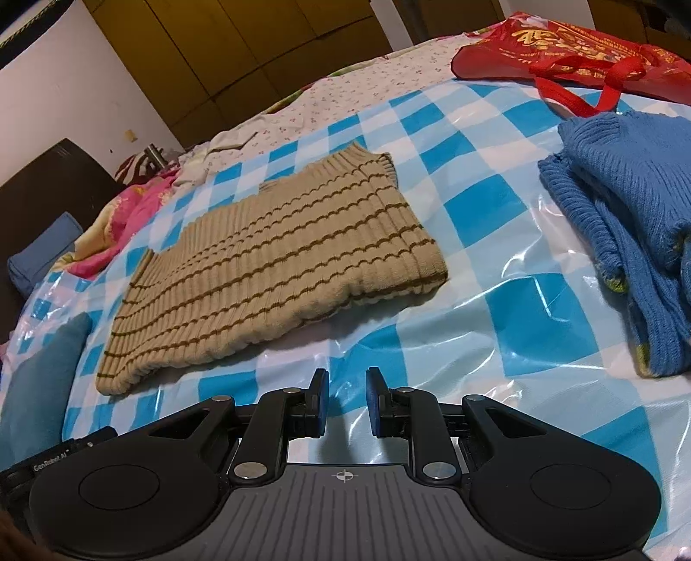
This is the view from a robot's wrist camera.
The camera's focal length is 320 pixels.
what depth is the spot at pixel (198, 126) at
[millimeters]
1892 millimeters
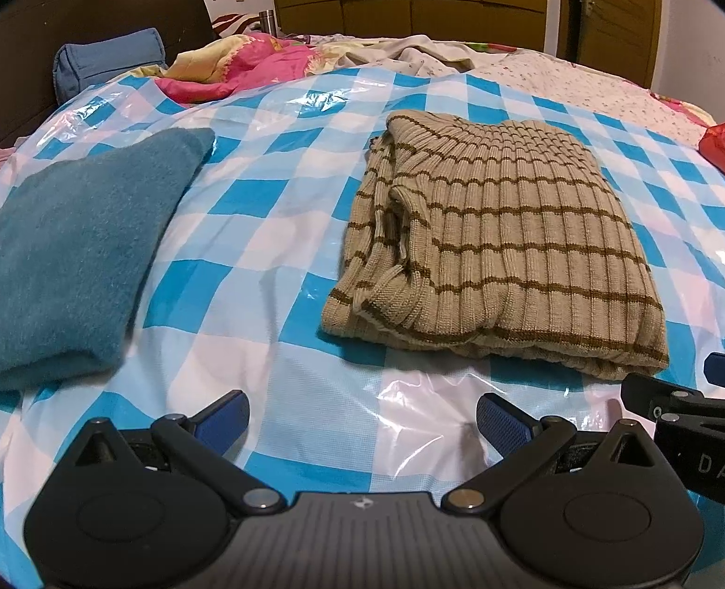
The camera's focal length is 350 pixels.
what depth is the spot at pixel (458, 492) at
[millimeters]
60 millimeters
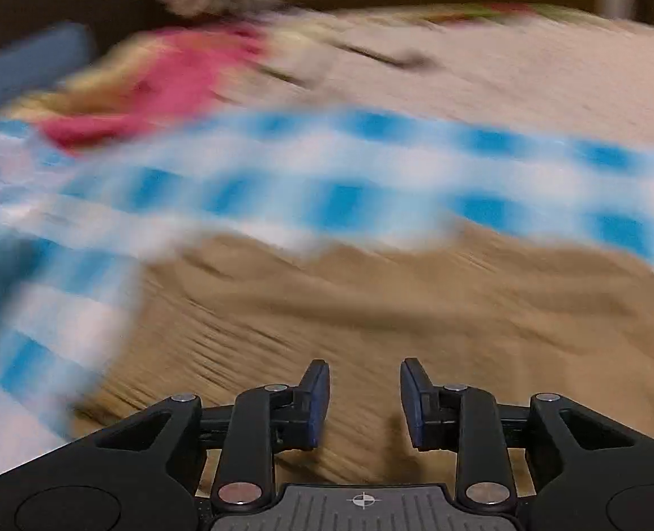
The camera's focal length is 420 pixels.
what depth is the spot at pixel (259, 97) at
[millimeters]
484 millimeters
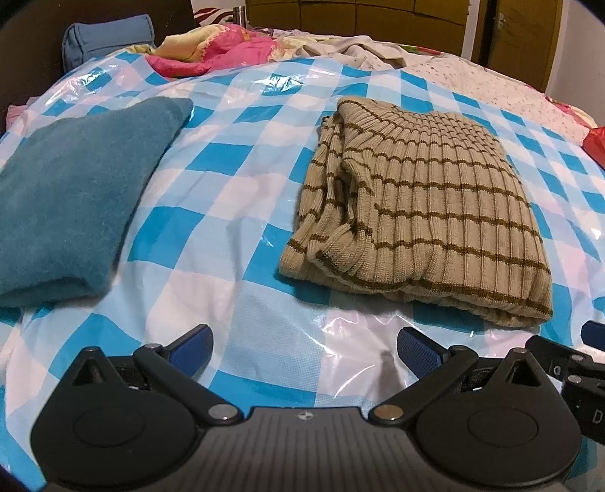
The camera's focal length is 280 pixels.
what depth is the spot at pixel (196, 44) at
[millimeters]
533 millimeters
